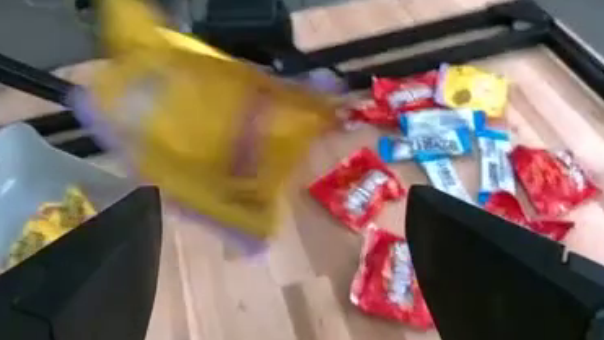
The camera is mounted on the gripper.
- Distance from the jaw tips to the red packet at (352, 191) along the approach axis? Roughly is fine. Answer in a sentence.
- Ignoring sideways offset, the red packet at (352, 191) is ahead of the fingertips along the gripper's pointing direction by 38 cm.
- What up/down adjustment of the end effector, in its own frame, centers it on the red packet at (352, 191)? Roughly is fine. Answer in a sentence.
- The TCP, moving up or down in the gripper frame to center on the red packet at (352, 191), needs to go 20 cm down.
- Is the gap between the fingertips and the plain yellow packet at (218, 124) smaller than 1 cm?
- no
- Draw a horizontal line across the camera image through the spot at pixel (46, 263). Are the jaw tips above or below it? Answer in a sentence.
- In the camera image, the jaw tips are above the spot at pixel (46, 263).
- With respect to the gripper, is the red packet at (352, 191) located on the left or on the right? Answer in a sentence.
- To reach the red packet at (352, 191), the hand has to go right.
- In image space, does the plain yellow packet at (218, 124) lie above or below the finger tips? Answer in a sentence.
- In the picture, the plain yellow packet at (218, 124) is above the finger tips.
